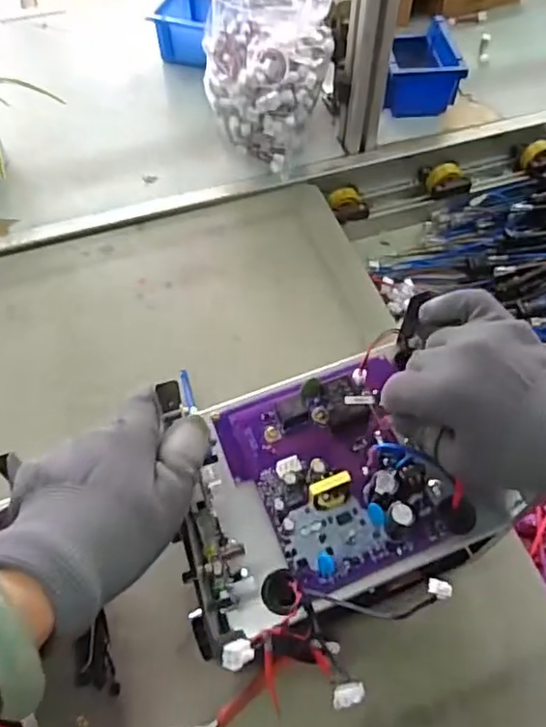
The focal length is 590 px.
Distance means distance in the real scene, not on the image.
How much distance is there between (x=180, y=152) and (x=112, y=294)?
0.25 m

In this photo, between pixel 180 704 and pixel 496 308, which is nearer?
pixel 496 308

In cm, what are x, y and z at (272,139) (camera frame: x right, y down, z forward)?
(-0.1, -28.1, 72.0)

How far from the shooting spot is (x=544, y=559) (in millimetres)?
537

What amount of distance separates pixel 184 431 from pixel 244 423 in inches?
3.22

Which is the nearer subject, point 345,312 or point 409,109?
point 345,312

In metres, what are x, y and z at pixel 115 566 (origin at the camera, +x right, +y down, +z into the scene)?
(-0.072, 0.092, 0.282)

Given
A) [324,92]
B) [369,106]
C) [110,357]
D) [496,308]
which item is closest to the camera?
[496,308]

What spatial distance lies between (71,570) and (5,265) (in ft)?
1.62

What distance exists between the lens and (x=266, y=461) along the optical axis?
398mm

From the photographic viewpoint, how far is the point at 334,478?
14.54 inches

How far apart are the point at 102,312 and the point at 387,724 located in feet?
1.49

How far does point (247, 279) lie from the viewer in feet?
2.20

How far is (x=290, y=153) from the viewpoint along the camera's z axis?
28.91 inches

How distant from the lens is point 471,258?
72.6cm

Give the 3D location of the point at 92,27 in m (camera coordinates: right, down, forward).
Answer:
(-0.303, -0.564, 0.951)

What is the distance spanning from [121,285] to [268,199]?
216mm

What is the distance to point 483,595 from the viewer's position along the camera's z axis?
48.1cm

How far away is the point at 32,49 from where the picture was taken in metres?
0.87

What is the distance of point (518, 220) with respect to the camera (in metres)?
0.76

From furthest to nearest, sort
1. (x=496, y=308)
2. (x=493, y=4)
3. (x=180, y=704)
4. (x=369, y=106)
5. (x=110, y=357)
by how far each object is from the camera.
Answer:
(x=493, y=4)
(x=369, y=106)
(x=110, y=357)
(x=180, y=704)
(x=496, y=308)

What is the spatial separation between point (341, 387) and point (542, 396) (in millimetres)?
132

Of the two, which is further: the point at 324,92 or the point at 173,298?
the point at 324,92
